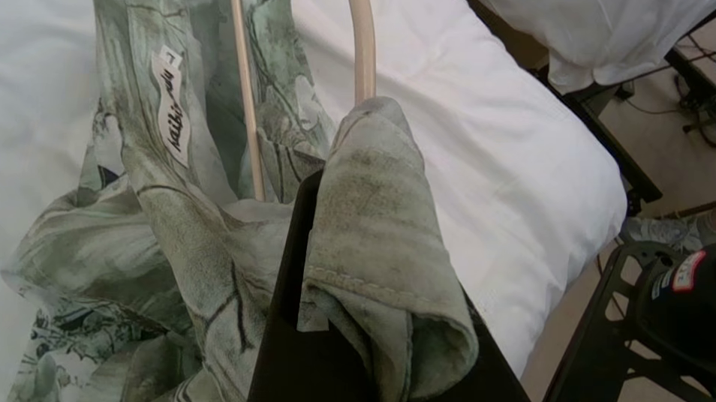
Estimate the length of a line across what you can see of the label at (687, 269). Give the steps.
Real size ≈ 3.7 cm
Edge pixels: (679, 292), (694, 253)
Size in pixels = √((694 - 679)² + (292 - 253)²) = 42 px
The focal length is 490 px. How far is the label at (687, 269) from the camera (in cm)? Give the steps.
Depth = focal length × real size / size in pixels = 490 × 3.7 / 42 = 43.2 cm
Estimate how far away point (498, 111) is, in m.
0.475
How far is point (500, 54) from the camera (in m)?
0.514
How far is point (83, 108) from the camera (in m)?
0.352
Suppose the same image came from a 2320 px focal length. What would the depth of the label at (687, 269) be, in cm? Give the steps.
Depth = focal length × real size / size in pixels = 2320 × 3.7 / 42 = 204.4 cm
